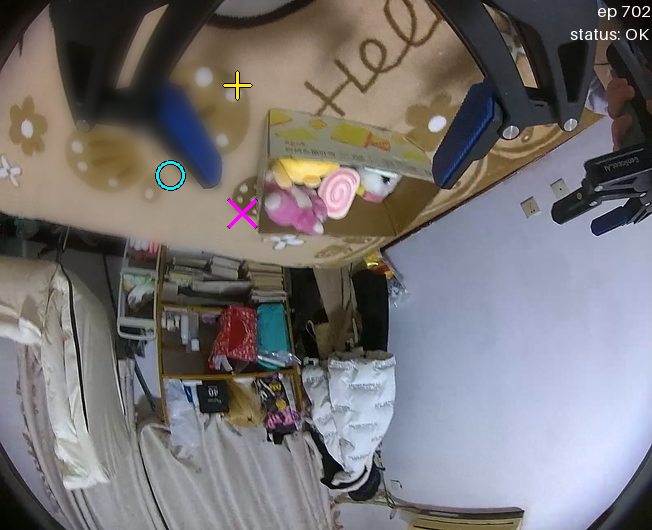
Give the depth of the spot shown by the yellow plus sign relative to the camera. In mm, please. 245
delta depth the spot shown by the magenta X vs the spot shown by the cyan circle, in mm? 137
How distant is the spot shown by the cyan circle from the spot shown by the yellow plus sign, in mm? 200
